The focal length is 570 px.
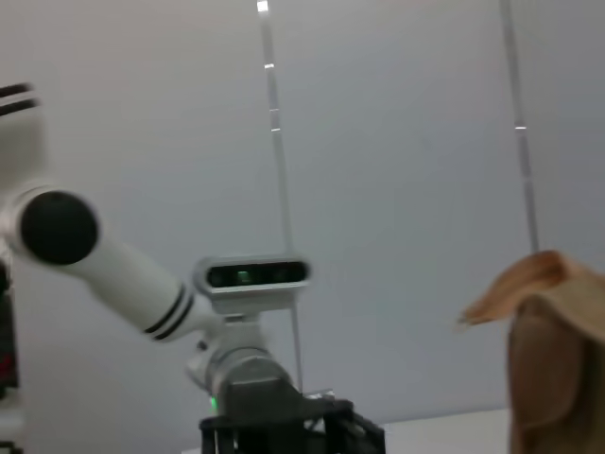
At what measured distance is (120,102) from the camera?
856mm

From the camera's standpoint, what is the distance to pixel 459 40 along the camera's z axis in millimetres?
949

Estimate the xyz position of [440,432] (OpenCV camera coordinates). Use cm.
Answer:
(19.6, 30.2, 85.4)

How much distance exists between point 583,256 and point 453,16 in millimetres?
437

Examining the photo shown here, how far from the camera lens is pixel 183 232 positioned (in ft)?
2.835

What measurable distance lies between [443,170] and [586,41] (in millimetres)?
281

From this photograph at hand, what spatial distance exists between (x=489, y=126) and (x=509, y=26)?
0.168 metres

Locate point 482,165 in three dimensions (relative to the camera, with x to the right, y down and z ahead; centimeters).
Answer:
(28.6, -10.3, 94.7)

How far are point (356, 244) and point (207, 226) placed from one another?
9.26 inches

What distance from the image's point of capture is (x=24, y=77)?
83.5 centimetres

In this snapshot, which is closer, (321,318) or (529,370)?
(529,370)

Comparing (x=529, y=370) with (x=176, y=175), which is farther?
(x=176, y=175)

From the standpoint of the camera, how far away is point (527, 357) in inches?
14.96

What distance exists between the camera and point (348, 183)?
0.908m

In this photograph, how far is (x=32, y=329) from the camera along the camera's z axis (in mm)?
828

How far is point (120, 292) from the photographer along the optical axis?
20.00 inches

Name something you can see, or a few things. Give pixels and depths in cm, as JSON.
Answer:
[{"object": "bag", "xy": [553, 351], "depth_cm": 36.5}]
